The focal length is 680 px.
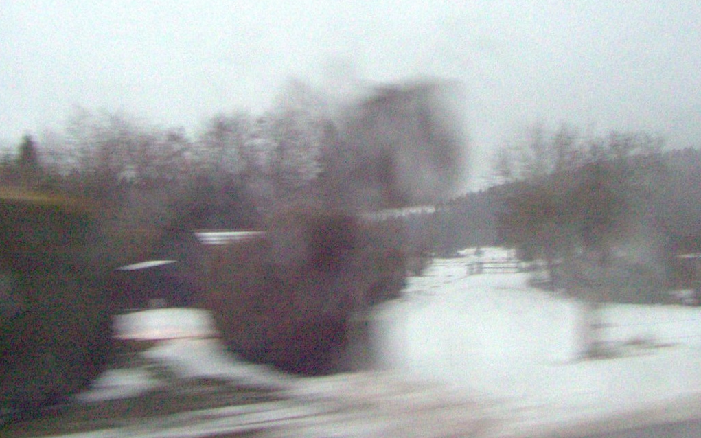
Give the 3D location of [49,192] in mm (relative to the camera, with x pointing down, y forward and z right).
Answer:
(-242, 6305, -2885)

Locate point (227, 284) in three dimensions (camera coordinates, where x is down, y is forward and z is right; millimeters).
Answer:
(1186, 12606, -2338)

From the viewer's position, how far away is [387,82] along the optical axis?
7.37 meters

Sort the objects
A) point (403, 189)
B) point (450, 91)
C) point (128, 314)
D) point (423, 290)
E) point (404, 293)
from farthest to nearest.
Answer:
1. point (423, 290)
2. point (404, 293)
3. point (128, 314)
4. point (403, 189)
5. point (450, 91)

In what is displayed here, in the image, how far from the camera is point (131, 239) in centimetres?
937

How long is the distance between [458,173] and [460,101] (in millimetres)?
696

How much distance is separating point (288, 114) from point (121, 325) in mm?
31328

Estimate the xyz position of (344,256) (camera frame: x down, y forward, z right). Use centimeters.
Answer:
(42, 801, -8)

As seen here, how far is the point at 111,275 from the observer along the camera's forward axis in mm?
8157

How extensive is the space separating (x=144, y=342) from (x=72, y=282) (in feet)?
27.6

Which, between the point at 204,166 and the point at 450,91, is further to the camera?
the point at 204,166

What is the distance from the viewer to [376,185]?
739cm

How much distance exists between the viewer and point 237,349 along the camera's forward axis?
12552 mm

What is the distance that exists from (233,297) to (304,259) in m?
4.43

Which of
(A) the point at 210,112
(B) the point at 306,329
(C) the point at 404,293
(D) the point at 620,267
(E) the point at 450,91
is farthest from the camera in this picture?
(A) the point at 210,112

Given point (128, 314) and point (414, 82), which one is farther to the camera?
point (128, 314)

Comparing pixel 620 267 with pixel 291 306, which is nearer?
pixel 291 306

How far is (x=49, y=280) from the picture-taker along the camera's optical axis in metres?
6.12

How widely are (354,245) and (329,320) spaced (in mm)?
912

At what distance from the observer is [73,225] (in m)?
6.53

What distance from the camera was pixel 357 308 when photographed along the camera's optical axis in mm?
8075

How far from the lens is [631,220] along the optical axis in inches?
1491

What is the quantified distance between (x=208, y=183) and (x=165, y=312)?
39.0 feet
